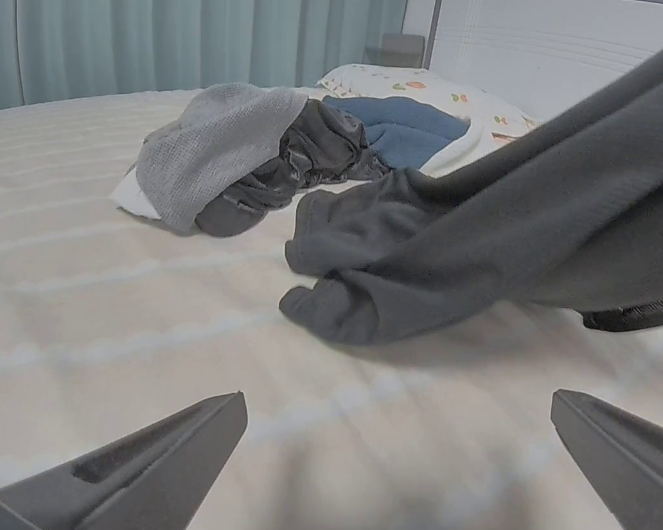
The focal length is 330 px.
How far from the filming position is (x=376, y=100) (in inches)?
17.25

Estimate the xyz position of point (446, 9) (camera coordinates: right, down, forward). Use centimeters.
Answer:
(40.2, -97.2, 99.7)

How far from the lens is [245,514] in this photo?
133 millimetres

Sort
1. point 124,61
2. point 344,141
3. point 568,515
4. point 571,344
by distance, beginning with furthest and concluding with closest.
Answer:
point 124,61, point 344,141, point 571,344, point 568,515

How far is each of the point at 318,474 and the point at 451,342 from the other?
0.124 meters

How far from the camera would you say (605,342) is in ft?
0.683

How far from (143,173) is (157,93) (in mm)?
886

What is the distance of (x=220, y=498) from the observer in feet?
0.455

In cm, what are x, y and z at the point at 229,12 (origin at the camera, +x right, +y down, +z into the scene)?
(-46.0, -100.2, 113.5)

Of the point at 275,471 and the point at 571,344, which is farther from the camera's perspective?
the point at 571,344

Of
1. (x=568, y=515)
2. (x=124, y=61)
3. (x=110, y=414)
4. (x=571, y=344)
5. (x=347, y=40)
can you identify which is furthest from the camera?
(x=347, y=40)

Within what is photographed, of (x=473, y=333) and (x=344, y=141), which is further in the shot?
(x=344, y=141)

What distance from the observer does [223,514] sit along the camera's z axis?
0.132 m

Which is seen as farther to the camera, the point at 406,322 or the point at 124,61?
the point at 124,61

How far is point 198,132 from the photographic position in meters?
0.284

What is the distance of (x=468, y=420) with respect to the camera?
170 millimetres

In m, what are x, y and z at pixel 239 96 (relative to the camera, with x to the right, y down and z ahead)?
(-0.106, -0.181, 0.338)

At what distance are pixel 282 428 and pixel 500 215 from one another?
0.501ft

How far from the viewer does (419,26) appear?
122.6 centimetres

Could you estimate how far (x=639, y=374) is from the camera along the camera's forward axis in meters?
0.178

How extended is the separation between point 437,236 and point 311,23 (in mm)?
1542

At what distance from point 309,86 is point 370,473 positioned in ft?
5.312

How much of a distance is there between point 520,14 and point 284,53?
38.81 inches
